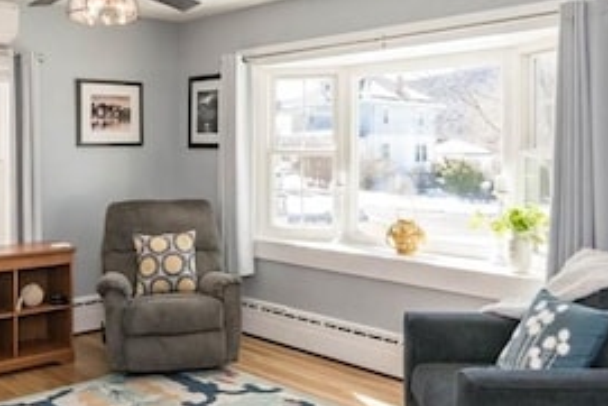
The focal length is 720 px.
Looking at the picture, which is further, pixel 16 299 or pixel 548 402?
pixel 16 299

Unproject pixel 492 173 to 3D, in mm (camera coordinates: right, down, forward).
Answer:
(1063, -178, 4245)

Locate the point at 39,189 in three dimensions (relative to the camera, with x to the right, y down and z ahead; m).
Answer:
(-1.83, -0.09, 4.77)

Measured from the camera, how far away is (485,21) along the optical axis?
3789 millimetres

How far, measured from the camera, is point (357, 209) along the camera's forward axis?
16.1 feet

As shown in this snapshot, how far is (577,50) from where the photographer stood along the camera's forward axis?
339 centimetres

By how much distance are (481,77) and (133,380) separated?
8.79 ft

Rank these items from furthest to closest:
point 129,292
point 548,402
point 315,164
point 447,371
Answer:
point 315,164, point 129,292, point 447,371, point 548,402

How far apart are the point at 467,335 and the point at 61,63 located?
3410 millimetres

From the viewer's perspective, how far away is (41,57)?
484 cm

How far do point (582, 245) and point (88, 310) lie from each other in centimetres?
341

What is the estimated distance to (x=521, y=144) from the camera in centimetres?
409

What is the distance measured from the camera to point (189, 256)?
4.69m

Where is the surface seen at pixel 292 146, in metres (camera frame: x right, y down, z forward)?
(-0.10, -0.41, 5.18)

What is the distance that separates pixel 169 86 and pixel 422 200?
2.33m

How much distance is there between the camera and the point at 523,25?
369 cm

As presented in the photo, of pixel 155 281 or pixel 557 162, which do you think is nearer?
pixel 557 162

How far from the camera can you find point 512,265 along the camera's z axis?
12.9 feet

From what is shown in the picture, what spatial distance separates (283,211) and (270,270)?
0.44 m

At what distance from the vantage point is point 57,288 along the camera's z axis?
182 inches

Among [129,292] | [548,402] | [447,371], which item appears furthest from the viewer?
[129,292]

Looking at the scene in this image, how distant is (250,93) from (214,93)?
394 mm

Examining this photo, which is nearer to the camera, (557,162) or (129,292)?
(557,162)
